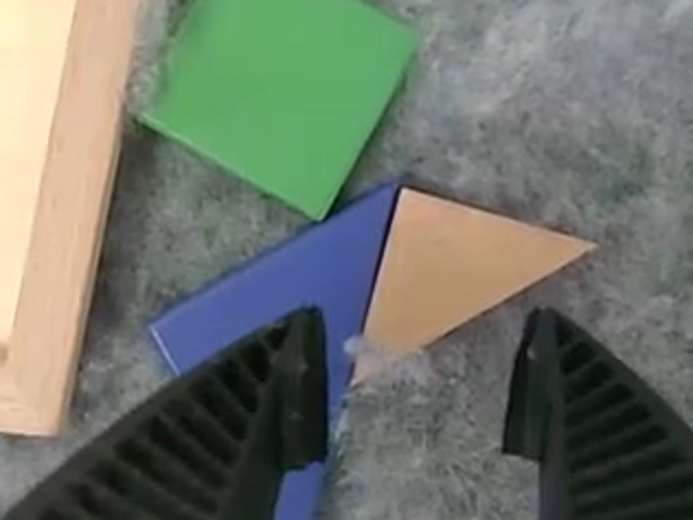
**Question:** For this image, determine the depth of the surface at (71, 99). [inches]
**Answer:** Maybe 6.3in.

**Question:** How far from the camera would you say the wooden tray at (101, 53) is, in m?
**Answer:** Maybe 0.160m.

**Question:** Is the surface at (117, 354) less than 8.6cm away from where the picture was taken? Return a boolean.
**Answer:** False

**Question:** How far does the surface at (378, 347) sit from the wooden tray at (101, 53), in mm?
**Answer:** Approximately 66mm.

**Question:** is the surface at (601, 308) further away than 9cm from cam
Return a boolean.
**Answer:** True

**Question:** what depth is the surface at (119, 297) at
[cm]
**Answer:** I'd estimate 16.8cm.

